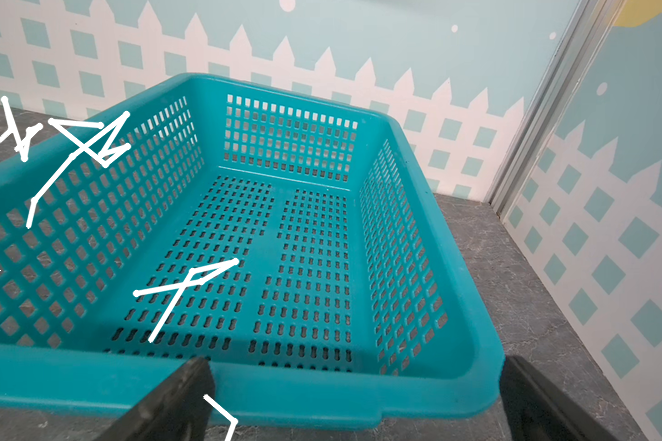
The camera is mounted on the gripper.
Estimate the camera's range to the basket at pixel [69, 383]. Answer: 3.7 in
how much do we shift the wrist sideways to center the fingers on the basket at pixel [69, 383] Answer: 3.4 in left
